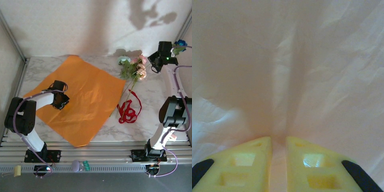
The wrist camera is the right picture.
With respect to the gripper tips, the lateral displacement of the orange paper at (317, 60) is 2.0cm right.
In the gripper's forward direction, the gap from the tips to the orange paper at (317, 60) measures 1.0cm.
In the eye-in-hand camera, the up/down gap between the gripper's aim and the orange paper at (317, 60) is 4.9cm up.
